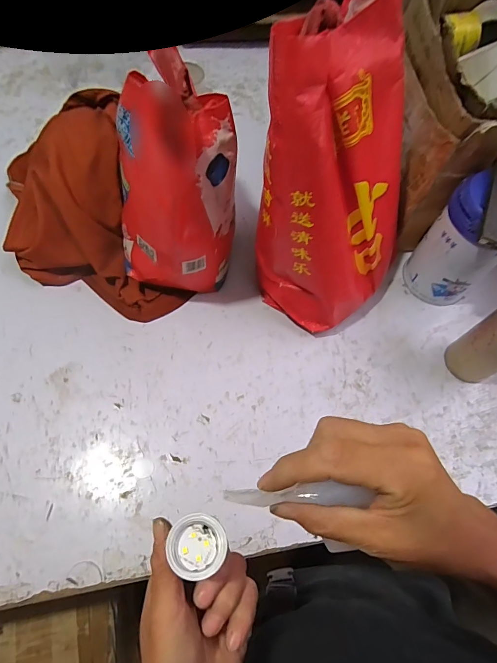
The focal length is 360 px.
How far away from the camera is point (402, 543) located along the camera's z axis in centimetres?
17.0

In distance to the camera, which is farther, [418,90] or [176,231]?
[418,90]

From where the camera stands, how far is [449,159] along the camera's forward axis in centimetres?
57.7

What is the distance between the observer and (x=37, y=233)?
61.4 centimetres

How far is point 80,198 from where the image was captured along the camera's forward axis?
2.072 ft

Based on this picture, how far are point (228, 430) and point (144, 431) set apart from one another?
5.19 inches

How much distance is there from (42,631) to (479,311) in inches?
38.49

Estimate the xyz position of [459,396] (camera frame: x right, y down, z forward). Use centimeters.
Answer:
(36.6, 11.5, 60.6)

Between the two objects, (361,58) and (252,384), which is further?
(252,384)

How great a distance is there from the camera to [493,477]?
540mm

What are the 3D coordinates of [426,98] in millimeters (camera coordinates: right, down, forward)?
(282, -364, 607)

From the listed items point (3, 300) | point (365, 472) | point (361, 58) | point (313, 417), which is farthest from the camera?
point (3, 300)

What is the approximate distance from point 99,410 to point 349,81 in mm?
557

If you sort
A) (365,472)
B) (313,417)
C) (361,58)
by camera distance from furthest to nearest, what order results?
(313,417) → (361,58) → (365,472)

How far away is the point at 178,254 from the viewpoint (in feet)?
1.82

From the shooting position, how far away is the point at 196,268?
1.900 feet

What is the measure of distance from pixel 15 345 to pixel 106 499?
1.020 feet

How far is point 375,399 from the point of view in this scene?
59.4 cm

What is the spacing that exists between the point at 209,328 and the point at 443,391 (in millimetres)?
422

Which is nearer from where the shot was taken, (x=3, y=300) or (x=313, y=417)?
(x=313, y=417)

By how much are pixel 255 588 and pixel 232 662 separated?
4.2cm

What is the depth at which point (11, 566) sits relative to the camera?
0.44 meters

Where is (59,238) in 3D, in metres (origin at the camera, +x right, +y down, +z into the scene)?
(-0.318, -0.152, 0.622)
